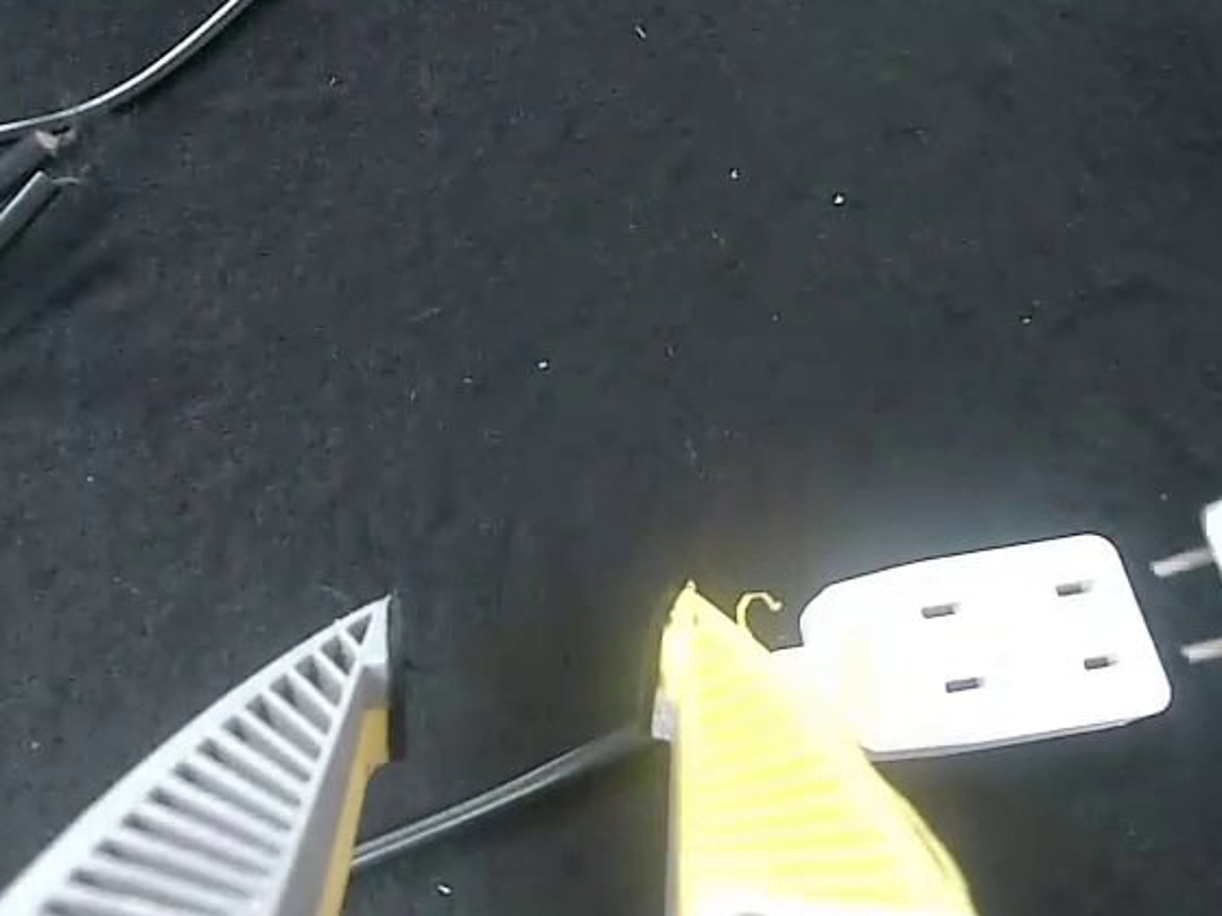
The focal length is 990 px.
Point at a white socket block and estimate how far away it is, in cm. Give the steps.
Location: (987, 643)
Endpoints: (829, 675), (1146, 622)
Size in the image = √((1146 - 829)² + (675 - 622)²) = 321 px
Actual size ≈ 4.9 cm
Depth = focal length × actual size / size in the image = 990 × 4.9 / 321 = 15.1 cm
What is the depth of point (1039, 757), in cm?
16.9
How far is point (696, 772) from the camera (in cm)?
9.5
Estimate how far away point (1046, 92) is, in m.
0.233
